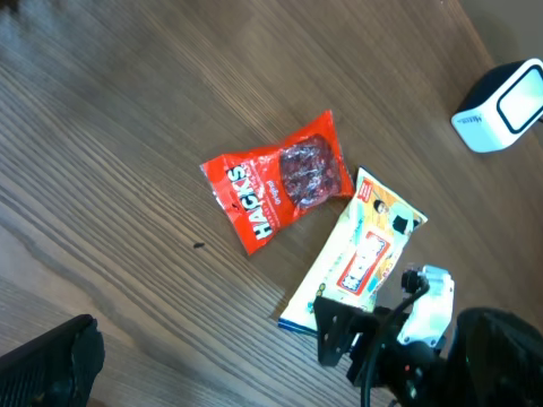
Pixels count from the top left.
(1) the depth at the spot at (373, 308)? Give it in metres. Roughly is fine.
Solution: It's about 0.51m away.
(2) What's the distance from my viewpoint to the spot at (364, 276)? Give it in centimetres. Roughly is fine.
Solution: Somewhere near 50cm.
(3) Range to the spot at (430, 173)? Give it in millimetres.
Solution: Approximately 548mm.
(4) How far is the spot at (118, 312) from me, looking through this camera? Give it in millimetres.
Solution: About 386mm from the camera.
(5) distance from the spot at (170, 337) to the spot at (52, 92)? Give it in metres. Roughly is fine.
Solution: About 0.28m, straight-line.
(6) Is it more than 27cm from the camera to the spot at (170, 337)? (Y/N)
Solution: Y.
